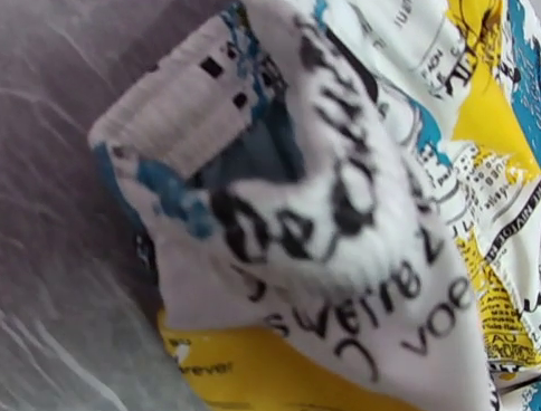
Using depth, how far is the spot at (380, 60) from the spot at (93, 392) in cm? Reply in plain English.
It comes to 13.7 centimeters.

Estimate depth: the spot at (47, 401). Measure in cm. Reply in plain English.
I'd say 10.7 centimeters.

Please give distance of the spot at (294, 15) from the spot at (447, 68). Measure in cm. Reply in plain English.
That's roughly 10.7 centimeters.

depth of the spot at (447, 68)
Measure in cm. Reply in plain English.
Maybe 15.6 centimeters.

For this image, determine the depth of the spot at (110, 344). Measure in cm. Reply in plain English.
Approximately 12.0 centimeters.

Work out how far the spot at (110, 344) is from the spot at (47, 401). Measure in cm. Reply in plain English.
2.4 centimeters

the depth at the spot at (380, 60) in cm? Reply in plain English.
I'd estimate 15.1 centimeters.

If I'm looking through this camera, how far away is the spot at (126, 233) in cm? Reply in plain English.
I'd estimate 12.4 centimeters.

